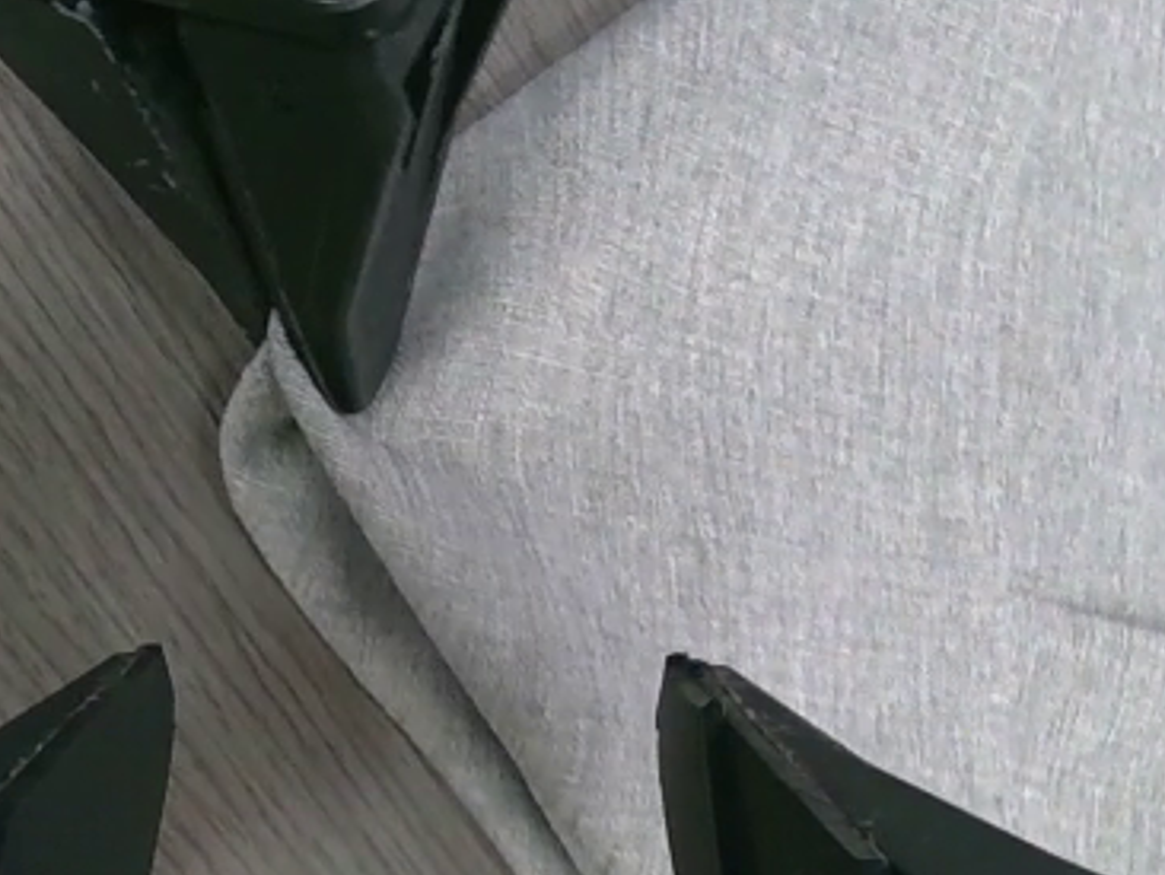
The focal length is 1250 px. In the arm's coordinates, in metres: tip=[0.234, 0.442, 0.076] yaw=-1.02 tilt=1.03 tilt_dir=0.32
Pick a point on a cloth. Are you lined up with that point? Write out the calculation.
Cloth: at (927, 329)
Spot straight below the gripper: (301, 695)
Offset right in the image ≈ 0.125 m
Offset up in the image ≈ 0.074 m
Image right, in the arm's axes = (cos(yaw), sin(yaw)) = (cos(-1.02), sin(-1.02)) = (0.523, -0.852)
Image up, in the arm's axes = (-sin(yaw), cos(yaw)) = (0.852, 0.523)
Move = offset right · image right + offset up · image up = 0.125 · (0.523, -0.852) + 0.074 · (0.852, 0.523) = (0.128, -0.068) m
New position = tip + move = (0.234, 0.442) + (0.128, -0.068) = (0.362, 0.374) m
Distance to move = √(0.128² + (-0.068)²) = 0.145 m
Lined up (within 0.02 m)? 0.145 ≥ 0.02, so no
